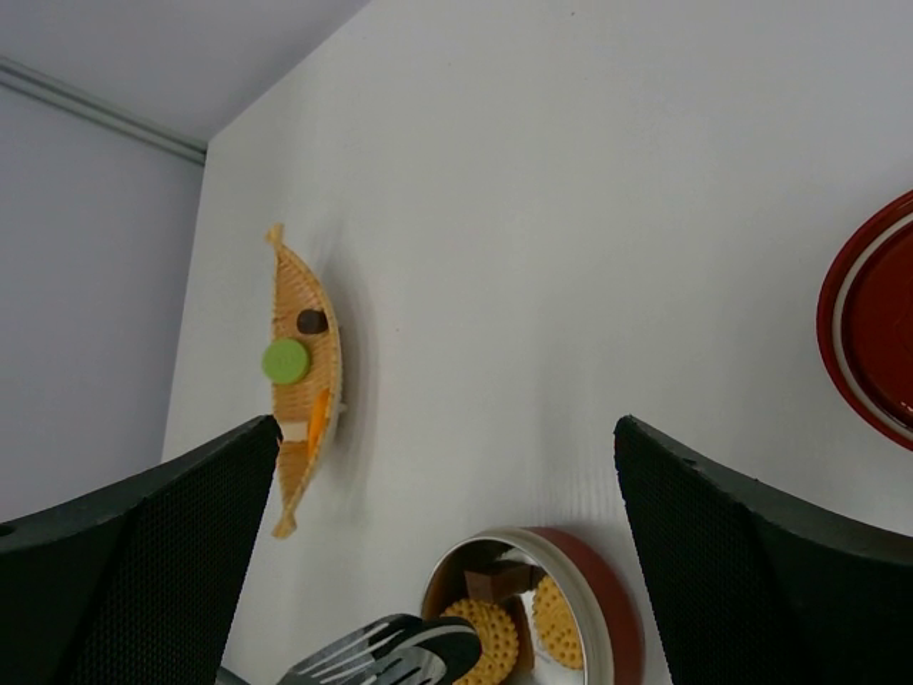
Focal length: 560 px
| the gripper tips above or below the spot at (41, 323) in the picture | below |
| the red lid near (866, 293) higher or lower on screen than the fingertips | higher |
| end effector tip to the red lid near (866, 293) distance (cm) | 20.7 |
